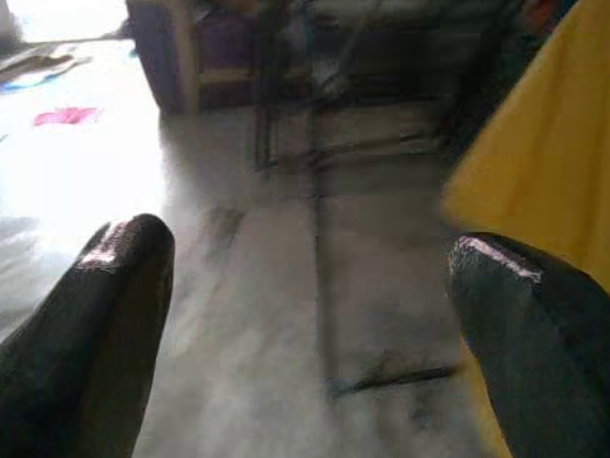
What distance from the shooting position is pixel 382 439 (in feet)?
2.886

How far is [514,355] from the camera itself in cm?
8.0

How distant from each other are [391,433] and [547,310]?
89.1cm

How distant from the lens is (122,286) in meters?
0.072

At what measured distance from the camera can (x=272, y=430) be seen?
0.887 m

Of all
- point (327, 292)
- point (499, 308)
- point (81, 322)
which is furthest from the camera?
point (327, 292)

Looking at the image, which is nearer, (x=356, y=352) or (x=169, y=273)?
(x=169, y=273)

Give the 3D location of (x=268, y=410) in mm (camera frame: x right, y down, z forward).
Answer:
(-66, 321, 915)

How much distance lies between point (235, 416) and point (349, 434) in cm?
20.0

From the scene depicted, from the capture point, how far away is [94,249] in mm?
80

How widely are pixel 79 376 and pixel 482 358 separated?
66mm

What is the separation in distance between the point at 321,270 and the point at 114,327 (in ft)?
2.549

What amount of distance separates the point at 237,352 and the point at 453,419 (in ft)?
1.348

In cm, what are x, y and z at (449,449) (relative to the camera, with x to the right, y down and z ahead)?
(23.9, 36.6, 87.1)

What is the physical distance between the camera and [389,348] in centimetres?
101.8

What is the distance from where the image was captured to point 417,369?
0.981 meters

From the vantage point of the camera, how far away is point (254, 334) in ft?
3.415

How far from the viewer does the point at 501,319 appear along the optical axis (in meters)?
0.085

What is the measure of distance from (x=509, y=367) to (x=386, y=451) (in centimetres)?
86.4

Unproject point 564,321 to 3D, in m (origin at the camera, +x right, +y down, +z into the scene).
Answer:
(0.034, 0.012, 0.069)

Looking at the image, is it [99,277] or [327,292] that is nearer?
[99,277]

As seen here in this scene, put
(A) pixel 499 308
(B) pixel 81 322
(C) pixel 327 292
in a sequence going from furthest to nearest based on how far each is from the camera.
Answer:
(C) pixel 327 292 → (A) pixel 499 308 → (B) pixel 81 322

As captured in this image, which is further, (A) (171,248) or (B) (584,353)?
(A) (171,248)
